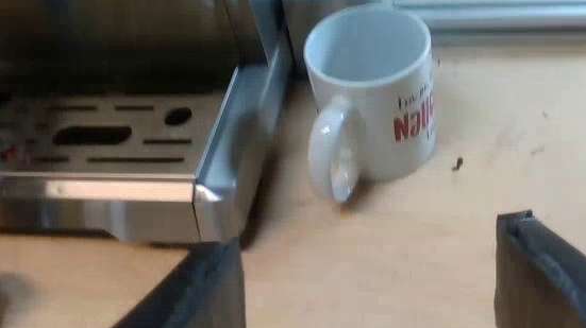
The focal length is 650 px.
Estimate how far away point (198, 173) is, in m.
0.40
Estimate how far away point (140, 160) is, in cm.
41.8
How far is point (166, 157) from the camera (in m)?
0.42
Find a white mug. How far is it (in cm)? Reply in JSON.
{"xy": [367, 53], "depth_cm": 45.9}
